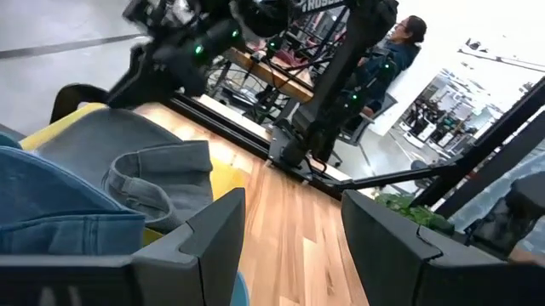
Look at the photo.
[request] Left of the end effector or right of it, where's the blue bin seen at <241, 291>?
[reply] Left.
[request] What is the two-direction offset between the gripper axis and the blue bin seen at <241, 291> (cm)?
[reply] 3.8 centimetres to the left, 12.9 centimetres down.
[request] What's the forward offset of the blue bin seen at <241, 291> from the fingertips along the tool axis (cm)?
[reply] Around 7.9 centimetres.
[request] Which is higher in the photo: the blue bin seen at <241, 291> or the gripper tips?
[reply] The gripper tips.
